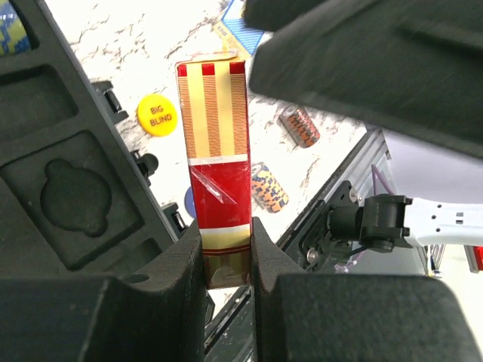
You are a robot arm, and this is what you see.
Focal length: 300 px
Question: At what distance from the camera does the red deck appear?
Options: 10.1cm | 6.3cm
Answer: 10.1cm

Question: Quick one: is the red deck under 5cm wide?
Options: Yes | No
Answer: Yes

